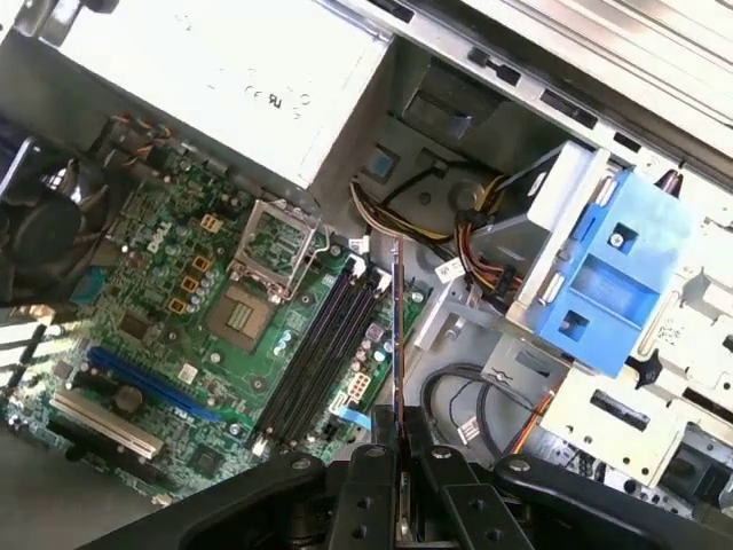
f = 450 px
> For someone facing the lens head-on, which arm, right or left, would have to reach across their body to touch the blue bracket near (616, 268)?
right
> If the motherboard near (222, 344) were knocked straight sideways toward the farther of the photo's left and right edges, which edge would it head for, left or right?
right
